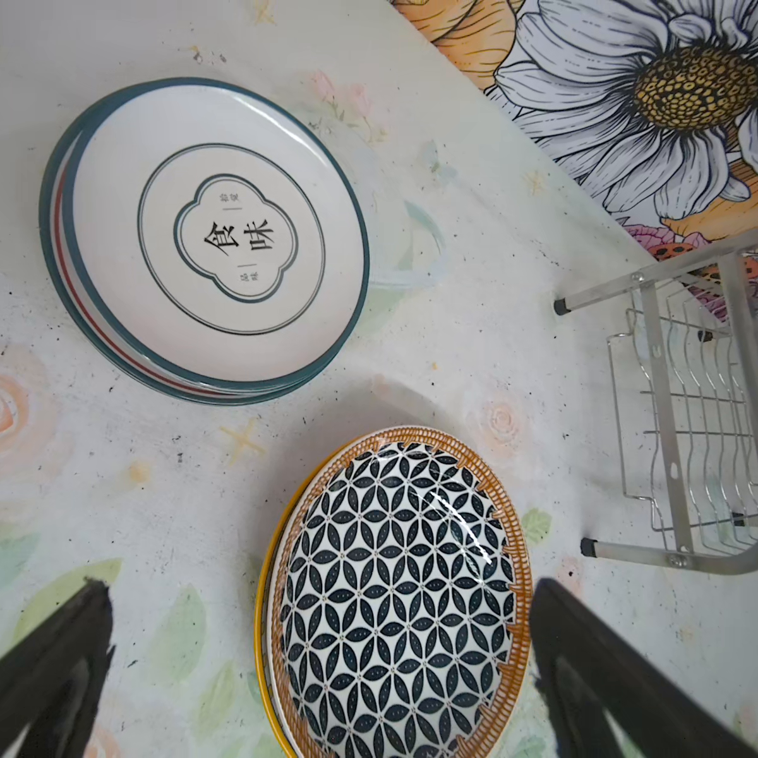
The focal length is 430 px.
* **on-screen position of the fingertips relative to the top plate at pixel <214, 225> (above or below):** Below.
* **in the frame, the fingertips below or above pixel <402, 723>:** Above.
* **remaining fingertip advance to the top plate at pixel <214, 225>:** 8.1 in.
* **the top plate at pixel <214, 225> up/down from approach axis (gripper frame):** 1.7 in up.
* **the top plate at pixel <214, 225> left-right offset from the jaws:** 2.5 in to the left.
